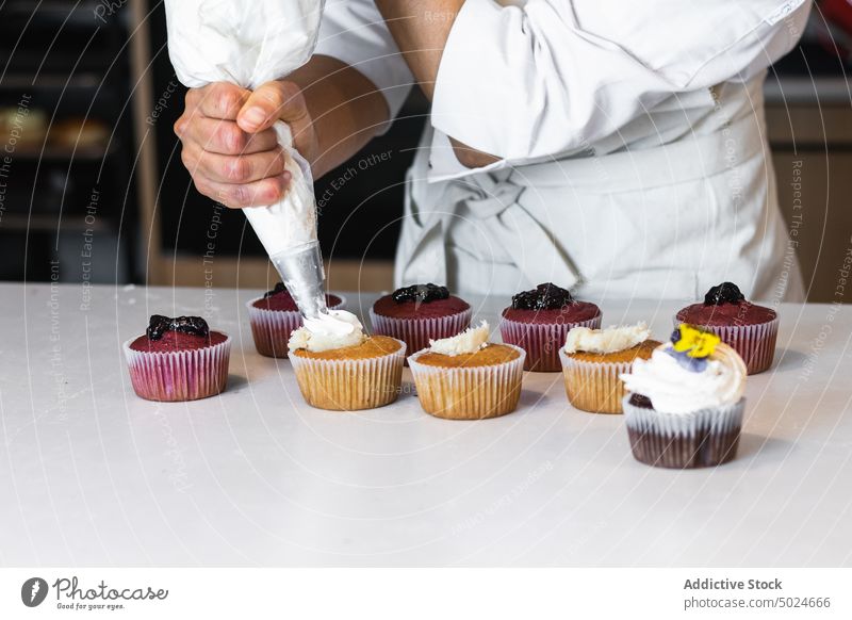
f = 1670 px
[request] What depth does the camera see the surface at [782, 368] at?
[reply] 1184 millimeters
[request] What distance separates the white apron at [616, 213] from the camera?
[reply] 1349 millimeters
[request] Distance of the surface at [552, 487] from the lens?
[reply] 961 millimeters
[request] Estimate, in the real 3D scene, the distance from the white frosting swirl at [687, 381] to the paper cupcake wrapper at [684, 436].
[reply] 32 millimeters
